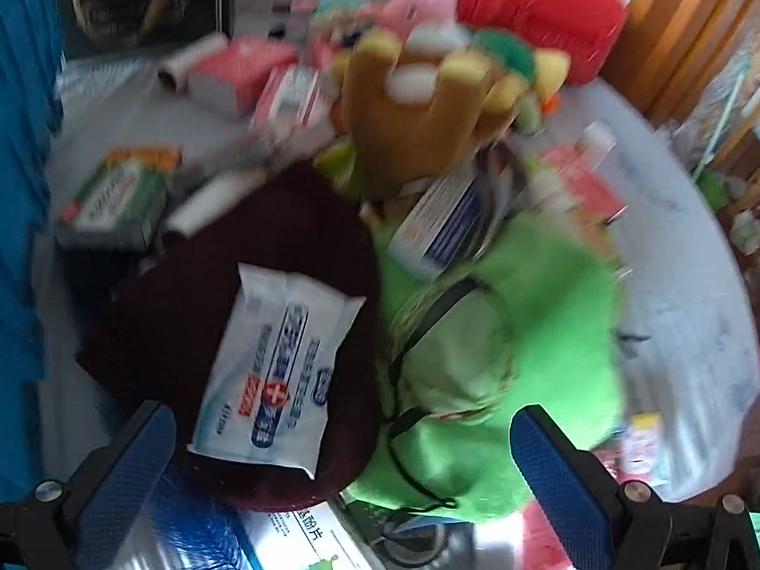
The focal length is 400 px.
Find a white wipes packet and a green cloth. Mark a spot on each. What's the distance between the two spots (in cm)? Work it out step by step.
White wipes packet: pixel (274, 363), depth ≈ 21.1 cm
Green cloth: pixel (549, 292), depth ≈ 21.0 cm
Difference in the image plane ≈ 16.1 cm
Depth difference = 21.1 - 21.0 = 0.1 cm
Straight-line distance = √(difference in the image plane² + depth difference²) = √(16.1² + 0.1²) = 16.1 cm
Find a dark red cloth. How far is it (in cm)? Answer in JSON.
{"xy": [183, 305], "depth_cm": 21.0}
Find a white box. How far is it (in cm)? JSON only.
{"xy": [320, 567], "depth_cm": 19.2}
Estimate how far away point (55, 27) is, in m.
0.267
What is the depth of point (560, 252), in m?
0.214
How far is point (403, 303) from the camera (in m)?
0.258
